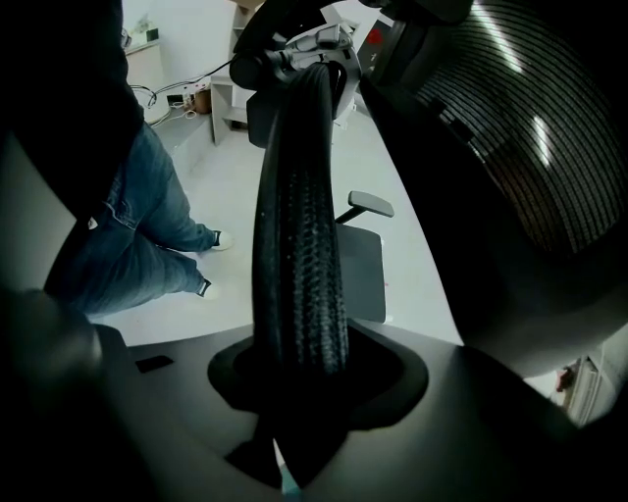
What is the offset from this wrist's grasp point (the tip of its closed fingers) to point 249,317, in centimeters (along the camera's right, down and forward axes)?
(-42.3, 40.2, 74.9)

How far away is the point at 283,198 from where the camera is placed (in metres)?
0.073

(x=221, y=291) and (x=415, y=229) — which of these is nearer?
(x=221, y=291)

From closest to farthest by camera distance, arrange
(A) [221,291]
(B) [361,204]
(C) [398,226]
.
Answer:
1. (B) [361,204]
2. (A) [221,291]
3. (C) [398,226]

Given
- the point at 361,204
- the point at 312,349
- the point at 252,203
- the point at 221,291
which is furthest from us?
the point at 252,203

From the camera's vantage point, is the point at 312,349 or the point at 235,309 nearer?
the point at 312,349

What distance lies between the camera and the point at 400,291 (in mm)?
1315

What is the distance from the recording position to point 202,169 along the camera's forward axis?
3.362 ft

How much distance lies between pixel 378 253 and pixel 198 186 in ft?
4.621

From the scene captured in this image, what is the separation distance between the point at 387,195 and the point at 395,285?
1146 millimetres

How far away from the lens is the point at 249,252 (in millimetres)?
990

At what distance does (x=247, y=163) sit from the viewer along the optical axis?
1199 mm

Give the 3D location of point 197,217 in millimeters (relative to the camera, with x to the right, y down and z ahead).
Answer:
(-883, -219, 920)

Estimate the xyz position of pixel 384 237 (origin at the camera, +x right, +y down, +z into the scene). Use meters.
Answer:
(0.700, -0.091, 1.458)

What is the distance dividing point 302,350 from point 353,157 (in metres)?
2.160

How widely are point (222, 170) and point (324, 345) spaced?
1.504 meters

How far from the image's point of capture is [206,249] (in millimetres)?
830

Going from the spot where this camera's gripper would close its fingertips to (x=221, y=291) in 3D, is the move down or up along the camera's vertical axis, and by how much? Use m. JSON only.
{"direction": "down", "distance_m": 0.239}

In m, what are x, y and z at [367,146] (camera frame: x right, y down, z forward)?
(0.809, -1.593, 2.033)

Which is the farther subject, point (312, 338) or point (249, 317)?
point (249, 317)

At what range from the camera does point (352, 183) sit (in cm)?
156.6

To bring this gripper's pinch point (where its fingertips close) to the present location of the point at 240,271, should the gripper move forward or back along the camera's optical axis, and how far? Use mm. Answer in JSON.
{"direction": "forward", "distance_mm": 822}

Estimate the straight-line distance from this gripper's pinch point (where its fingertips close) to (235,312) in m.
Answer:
0.961

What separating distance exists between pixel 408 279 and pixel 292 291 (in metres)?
1.692

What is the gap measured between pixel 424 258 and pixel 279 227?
210.3 centimetres

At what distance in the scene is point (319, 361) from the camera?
0.063 m

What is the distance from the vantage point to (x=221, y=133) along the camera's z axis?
1.060 meters
